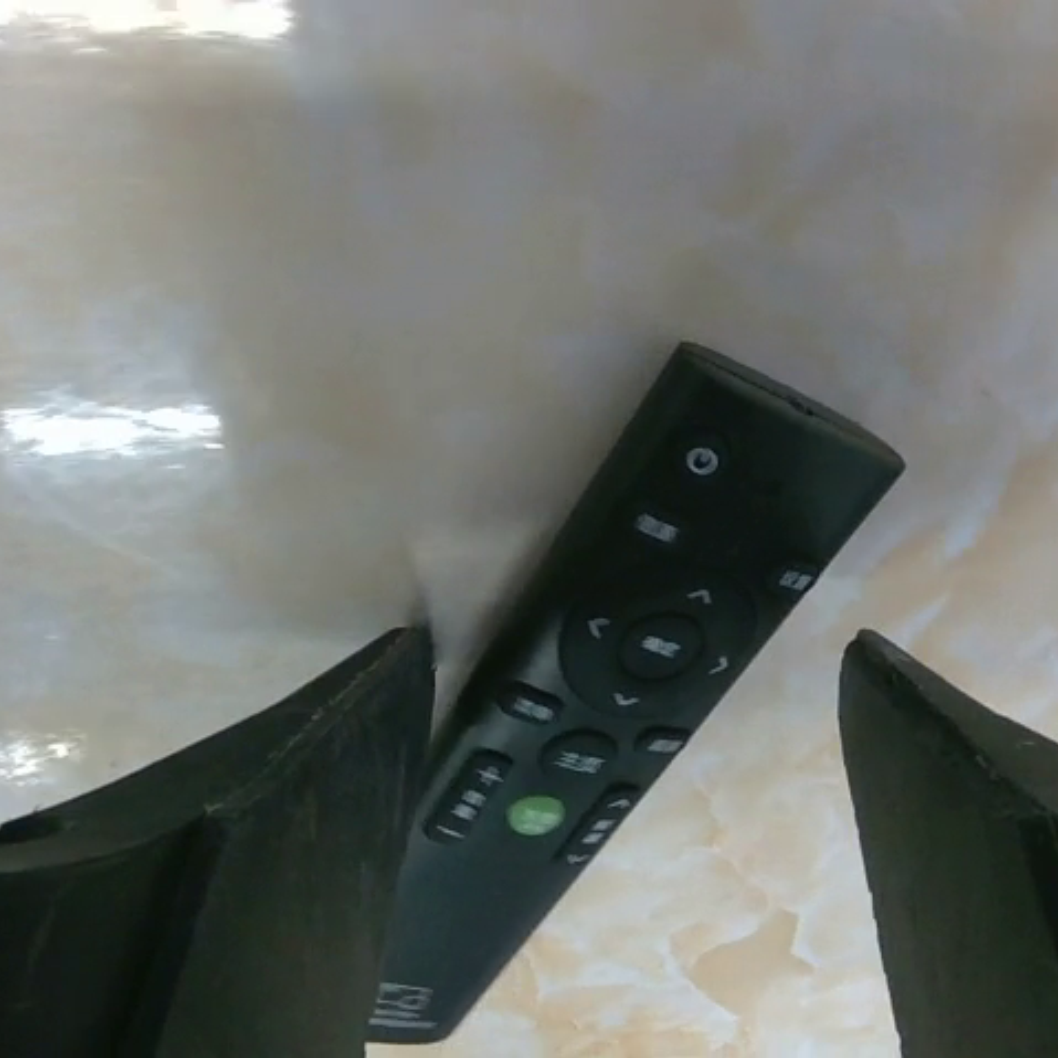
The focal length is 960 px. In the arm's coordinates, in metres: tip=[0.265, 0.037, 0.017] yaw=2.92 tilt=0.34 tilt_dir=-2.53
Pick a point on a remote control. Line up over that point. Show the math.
Remote control: pixel (743, 480)
Going straight down, the gripper lands at: (625, 653)
Error right in the image ≈ 0.016 m
Error up in the image ≈ 0.031 m
Image right, in the arm's axes = (cos(yaw), sin(yaw)) = (cos(2.92), sin(2.92)) = (-0.976, 0.220)
Image up, in the arm's axes = (-sin(yaw), cos(yaw)) = (-0.220, -0.976)
Move = error right × image right + error up × image up = 0.016 × (-0.976, 0.220) + 0.031 × (-0.220, -0.976) = (-0.022, -0.027) m
New position = tip + move = (0.265, 0.037) + (-0.022, -0.027) = (0.243, 0.010) m
Distance to move = √((-0.022)² + (-0.027)²) = 0.035 m
Already lined up (within 0.02 m)? 0.035 ≥ 0.02, so no
